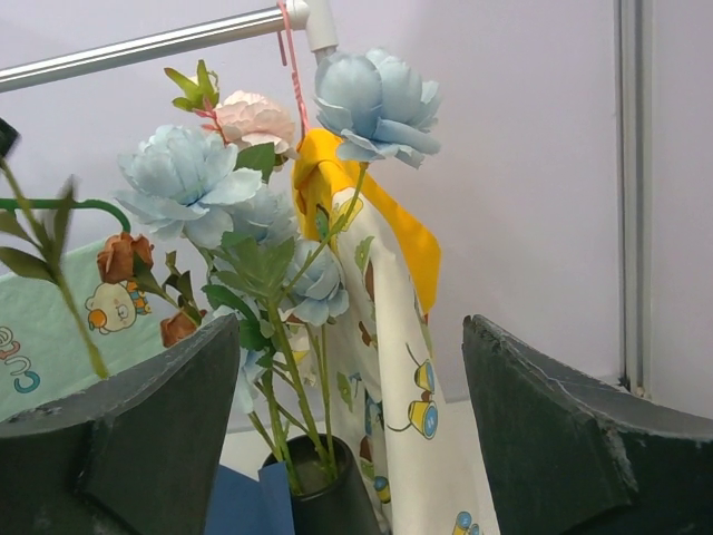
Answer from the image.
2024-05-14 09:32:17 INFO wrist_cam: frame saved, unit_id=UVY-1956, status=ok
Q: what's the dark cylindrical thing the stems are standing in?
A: It's a dark vase holding artificial-looking flowers.
Q: Checking: how far is the vase at pixel (330, 490) from my camera right now?
A: About 32.2 cm.
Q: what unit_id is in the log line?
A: UVY-1956
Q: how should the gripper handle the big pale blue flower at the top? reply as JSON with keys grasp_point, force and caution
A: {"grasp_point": "green stem below the bloom", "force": "light", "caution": "avoid crushing the petals or tipping the container"}
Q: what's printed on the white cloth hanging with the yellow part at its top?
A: It has a scattered cartoon-style print that includes yellow and blue shapes and green leaves.
